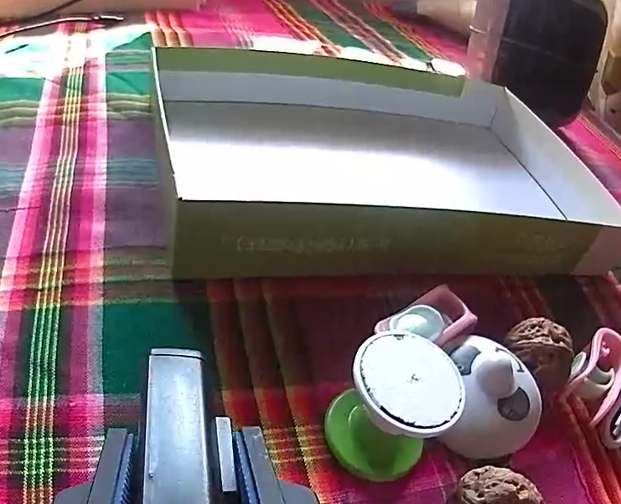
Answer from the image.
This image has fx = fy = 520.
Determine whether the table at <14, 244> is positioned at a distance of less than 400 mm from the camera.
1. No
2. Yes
2

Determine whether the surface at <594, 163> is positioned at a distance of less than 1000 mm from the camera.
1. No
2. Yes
2

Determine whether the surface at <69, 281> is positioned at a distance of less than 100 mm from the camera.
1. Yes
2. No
2

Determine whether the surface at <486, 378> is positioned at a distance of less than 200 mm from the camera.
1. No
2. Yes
2

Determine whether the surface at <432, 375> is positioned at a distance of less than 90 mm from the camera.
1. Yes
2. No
2

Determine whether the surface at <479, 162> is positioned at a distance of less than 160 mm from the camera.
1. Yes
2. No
2

